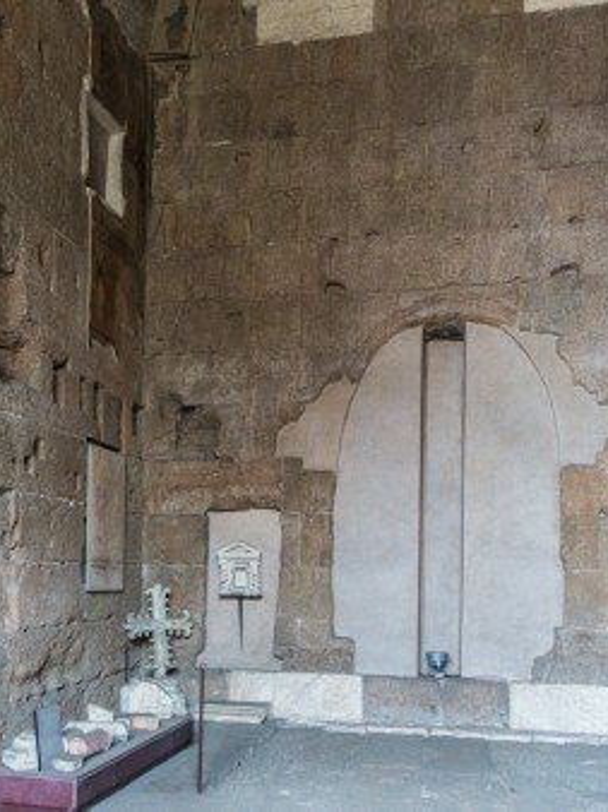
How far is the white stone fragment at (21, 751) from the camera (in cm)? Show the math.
Edges: (23, 731), (23, 771)
Physical size ≈ 20.0 cm
Apparent size = 771 - 731 = 40 px
Focal length ≈ 1050 px
Depth = focal length · physical size / apparent size = 1050 · 20.0 / 40 = 525.0 cm
